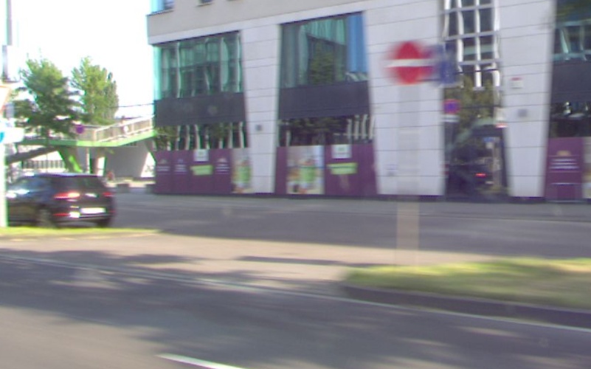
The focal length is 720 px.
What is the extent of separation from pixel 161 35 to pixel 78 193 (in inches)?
665

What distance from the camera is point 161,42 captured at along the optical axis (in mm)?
35465

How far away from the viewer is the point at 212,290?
980cm

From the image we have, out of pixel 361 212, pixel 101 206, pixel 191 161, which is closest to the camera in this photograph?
pixel 101 206

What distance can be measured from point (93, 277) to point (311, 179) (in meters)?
18.4

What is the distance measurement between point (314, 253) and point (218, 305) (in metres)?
4.97

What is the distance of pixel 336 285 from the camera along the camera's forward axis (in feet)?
31.4

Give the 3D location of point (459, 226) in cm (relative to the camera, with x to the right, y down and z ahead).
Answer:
(403, 101, 1753)

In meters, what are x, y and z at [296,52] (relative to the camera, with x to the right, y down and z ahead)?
(0.14, -5.14, 29.74)

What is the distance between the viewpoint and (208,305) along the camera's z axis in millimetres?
8722

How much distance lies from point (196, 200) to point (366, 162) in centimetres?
754

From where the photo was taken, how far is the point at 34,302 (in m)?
9.21

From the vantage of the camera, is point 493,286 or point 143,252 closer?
point 493,286

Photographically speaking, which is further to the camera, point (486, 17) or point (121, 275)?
point (486, 17)

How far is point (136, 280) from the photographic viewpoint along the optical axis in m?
11.1

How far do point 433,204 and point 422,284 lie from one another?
1634 centimetres

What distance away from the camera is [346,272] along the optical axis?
10.7m

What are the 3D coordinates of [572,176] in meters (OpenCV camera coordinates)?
(8.64, -0.25, 21.60)

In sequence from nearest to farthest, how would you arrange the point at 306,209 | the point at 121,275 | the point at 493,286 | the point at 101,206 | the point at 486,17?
the point at 493,286
the point at 121,275
the point at 101,206
the point at 306,209
the point at 486,17

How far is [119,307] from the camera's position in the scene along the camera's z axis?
8.75 metres

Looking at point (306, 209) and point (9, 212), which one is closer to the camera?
point (9, 212)

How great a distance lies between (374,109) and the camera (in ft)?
87.9

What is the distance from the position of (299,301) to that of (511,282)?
253cm
